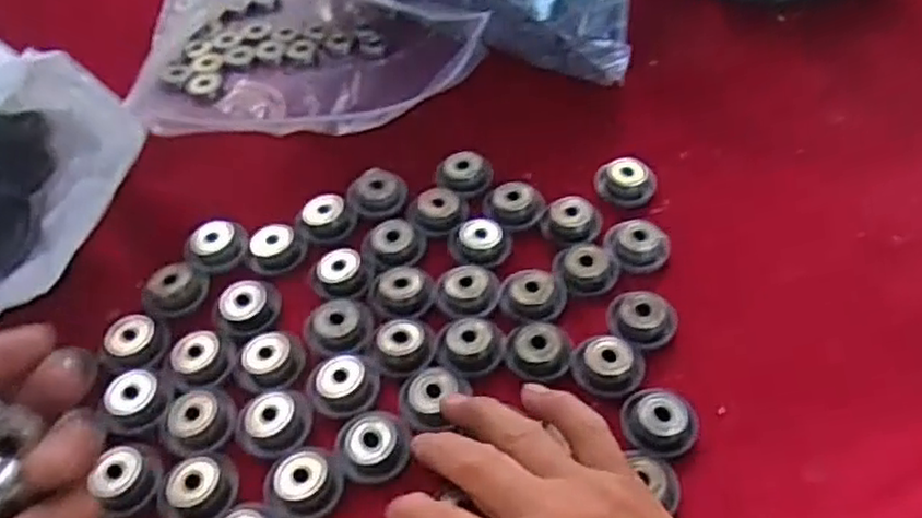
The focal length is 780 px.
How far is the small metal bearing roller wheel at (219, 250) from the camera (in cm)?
43.6
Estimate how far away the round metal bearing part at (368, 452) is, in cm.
35.4
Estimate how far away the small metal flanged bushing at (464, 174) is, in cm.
46.6
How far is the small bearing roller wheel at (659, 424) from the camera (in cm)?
36.0
